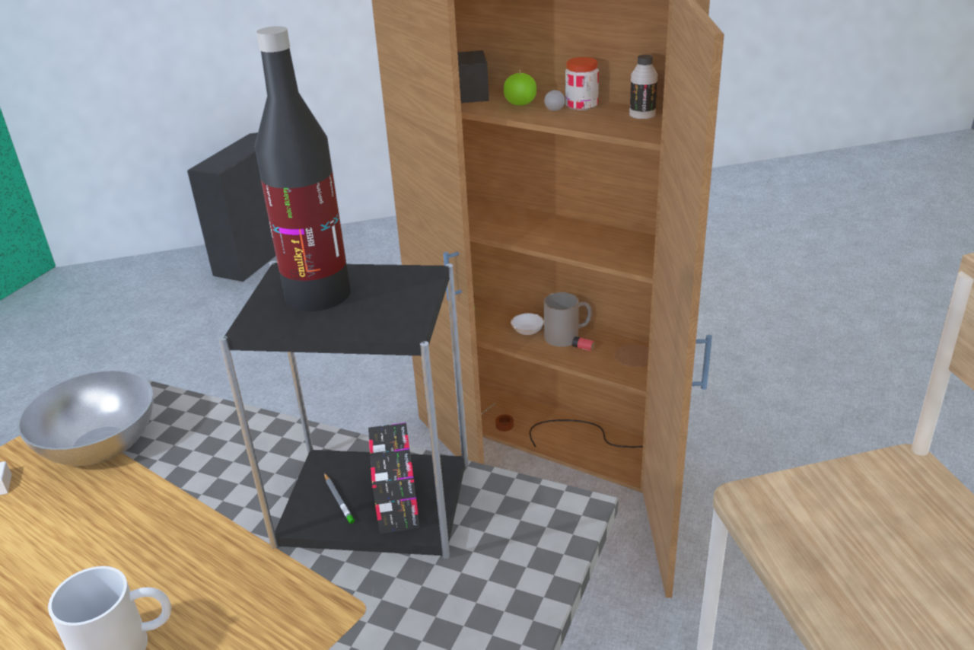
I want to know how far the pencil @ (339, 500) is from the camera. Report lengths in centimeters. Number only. 117.9
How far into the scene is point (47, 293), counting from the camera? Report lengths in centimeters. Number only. 319.6
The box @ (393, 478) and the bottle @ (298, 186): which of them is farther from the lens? box
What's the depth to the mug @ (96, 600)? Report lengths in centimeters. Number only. 102.9
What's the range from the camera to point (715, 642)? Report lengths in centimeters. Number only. 183.4
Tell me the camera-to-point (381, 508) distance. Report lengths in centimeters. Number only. 111.0
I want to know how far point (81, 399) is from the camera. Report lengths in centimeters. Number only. 137.2
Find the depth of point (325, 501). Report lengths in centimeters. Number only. 118.9
